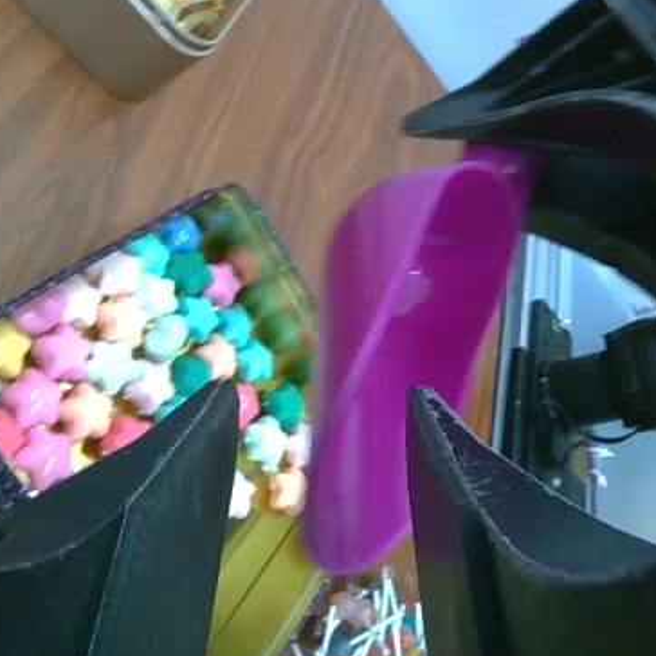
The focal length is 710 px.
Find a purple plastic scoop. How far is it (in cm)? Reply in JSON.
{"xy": [390, 260], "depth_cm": 16.3}
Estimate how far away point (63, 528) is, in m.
0.072
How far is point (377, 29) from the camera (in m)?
0.622
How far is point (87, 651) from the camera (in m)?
0.061
